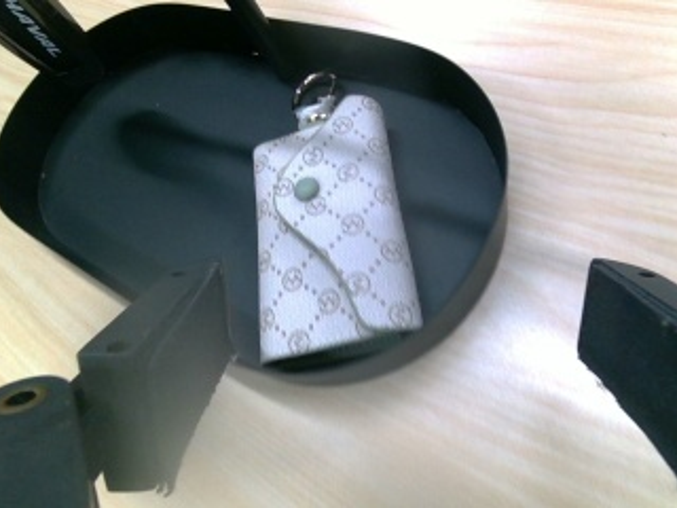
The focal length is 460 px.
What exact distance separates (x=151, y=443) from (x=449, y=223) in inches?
5.67

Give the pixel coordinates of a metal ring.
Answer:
(312, 85)

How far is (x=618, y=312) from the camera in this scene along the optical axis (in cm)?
8.4

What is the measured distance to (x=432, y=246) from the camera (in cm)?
18.5

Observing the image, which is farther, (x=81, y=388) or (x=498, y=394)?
(x=498, y=394)

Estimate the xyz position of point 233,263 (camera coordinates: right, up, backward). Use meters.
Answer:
(-0.048, -0.004, -0.218)

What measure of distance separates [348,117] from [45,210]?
0.20 metres

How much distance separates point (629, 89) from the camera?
0.612 ft

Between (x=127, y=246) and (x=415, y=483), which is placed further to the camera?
(x=127, y=246)

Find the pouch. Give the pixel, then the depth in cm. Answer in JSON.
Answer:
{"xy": [339, 231], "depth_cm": 17.2}

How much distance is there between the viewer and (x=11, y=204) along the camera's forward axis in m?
0.26

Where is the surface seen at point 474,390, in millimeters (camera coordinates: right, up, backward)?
(49, -49, -161)

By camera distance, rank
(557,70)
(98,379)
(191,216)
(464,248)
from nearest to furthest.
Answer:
(98,379)
(464,248)
(557,70)
(191,216)

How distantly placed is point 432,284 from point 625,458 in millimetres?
84

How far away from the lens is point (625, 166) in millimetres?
174

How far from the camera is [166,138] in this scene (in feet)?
0.89

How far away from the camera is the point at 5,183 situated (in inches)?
10.56

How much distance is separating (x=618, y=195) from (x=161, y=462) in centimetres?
17.6

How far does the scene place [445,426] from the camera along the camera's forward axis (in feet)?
0.52
